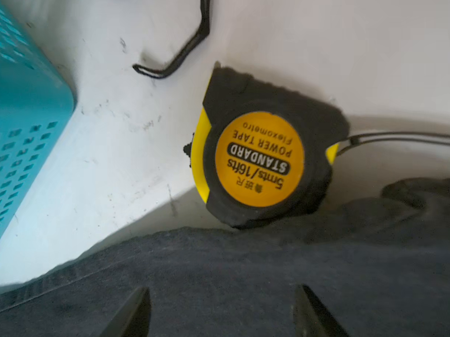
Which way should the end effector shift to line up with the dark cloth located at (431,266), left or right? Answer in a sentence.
To grasp the dark cloth, the jaws have to slide right.
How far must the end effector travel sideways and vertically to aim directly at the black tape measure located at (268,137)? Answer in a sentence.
To line the gripper up with the black tape measure located at (268,137), it should move 2.4 cm to the right and 4.6 cm up.
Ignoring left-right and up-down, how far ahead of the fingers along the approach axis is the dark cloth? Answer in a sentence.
Measured along the approach axis, the fingertips are short of the dark cloth by 2.5 cm.
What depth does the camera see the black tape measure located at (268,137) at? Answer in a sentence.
The z-distance from the camera to the black tape measure located at (268,137) is 11.1 cm.
